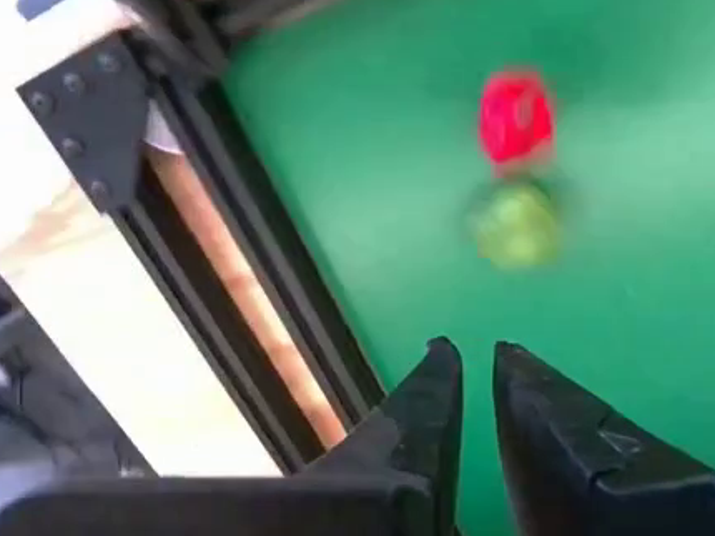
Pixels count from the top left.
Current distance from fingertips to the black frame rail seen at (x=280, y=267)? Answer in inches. Around 6.1 inches.
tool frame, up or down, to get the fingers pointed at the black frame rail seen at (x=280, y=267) Down.
